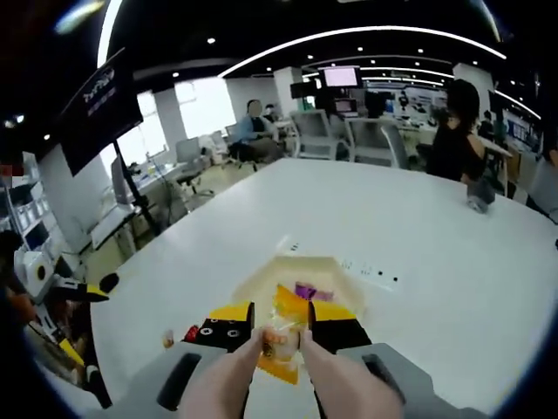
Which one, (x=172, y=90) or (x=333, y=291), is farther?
(x=172, y=90)

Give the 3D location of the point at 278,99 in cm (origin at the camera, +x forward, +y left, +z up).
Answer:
(590.9, 13.3, 433.0)

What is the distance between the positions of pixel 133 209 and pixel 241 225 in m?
0.514

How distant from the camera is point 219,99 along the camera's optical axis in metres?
4.468

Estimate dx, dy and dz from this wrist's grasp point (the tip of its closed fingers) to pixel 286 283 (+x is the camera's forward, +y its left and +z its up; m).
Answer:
(0.203, 0.003, -0.070)

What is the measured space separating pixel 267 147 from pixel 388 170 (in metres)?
1.912

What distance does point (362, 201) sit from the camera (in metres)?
0.523

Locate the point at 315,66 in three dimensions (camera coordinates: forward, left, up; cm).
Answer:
(483.1, -115.5, 523.3)

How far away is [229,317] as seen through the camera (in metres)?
0.079

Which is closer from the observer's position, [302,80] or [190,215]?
[190,215]

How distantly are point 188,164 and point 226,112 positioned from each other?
11.432 ft

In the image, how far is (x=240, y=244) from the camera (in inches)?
18.17

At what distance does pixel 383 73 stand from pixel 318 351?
22.485ft

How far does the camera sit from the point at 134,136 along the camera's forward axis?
3.049 metres

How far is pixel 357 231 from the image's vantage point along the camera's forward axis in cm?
41.9

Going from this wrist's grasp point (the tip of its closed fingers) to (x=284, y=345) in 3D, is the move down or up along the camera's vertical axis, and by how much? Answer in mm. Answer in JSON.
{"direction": "down", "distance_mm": 28}

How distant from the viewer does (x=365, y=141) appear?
1412mm

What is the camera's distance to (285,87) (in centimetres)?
501.4

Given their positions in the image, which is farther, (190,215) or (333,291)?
(190,215)

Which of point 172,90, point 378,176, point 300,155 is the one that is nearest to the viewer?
point 378,176

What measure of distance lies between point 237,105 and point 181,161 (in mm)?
3546

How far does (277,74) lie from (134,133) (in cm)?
472.5

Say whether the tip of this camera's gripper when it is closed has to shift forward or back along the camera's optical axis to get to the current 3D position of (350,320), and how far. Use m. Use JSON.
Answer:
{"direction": "back", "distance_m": 0.050}

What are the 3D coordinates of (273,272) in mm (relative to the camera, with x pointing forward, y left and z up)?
(349, 17, -110)

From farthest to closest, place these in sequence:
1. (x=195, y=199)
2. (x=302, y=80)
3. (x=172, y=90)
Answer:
(x=302, y=80) → (x=172, y=90) → (x=195, y=199)

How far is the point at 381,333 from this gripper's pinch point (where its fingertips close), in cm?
20.3

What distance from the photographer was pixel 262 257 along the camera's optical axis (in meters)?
0.411
